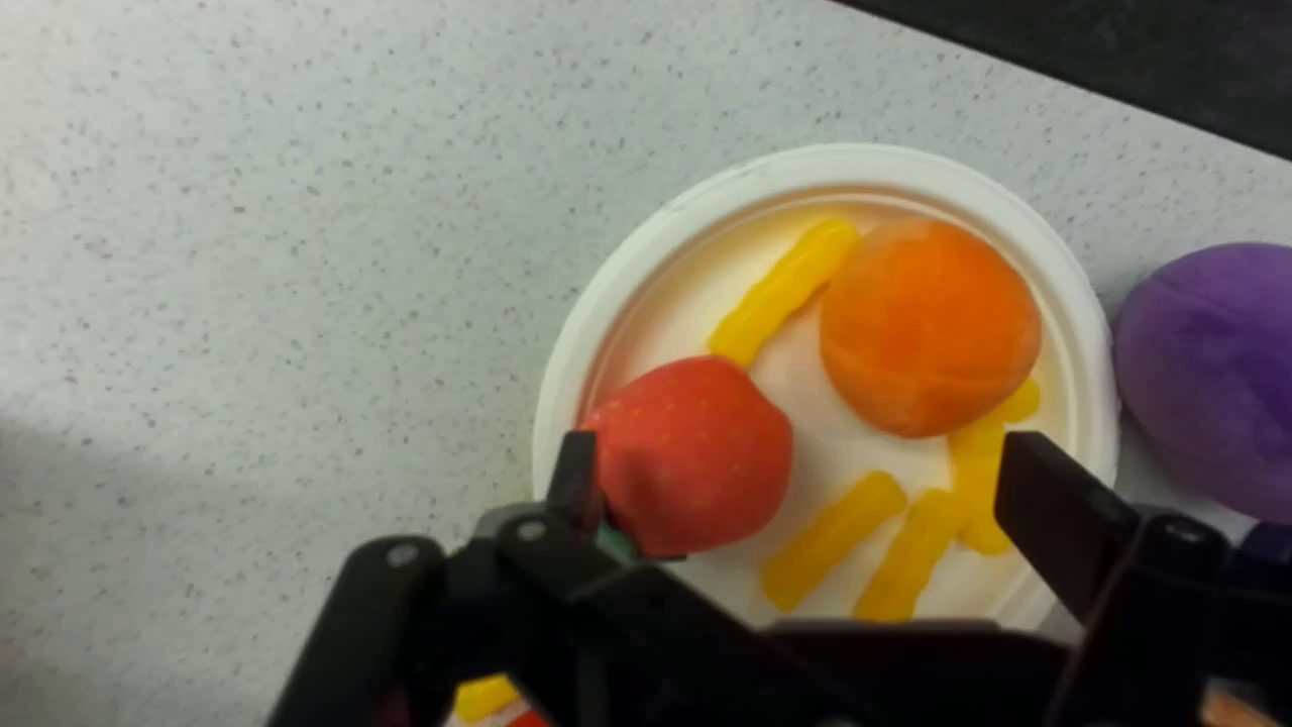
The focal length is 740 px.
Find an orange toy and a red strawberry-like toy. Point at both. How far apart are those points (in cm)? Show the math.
Orange toy: pixel (930, 329), depth ≈ 17.8 cm
Red strawberry-like toy: pixel (697, 459), depth ≈ 17.8 cm
Gap across the image ≈ 6.4 cm
Depth gap = 17.8 − 17.8 = 0.0 cm
Distance = √(gap across the image² + depth gap²) = √(6.4² + 0.0²) = 6.4 cm
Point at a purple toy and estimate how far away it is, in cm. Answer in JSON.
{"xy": [1212, 374], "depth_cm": 18.7}
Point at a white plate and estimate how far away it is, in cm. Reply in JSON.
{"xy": [606, 302], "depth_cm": 20.2}
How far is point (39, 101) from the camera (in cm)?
18.3
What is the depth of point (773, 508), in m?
0.188
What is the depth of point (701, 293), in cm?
20.5
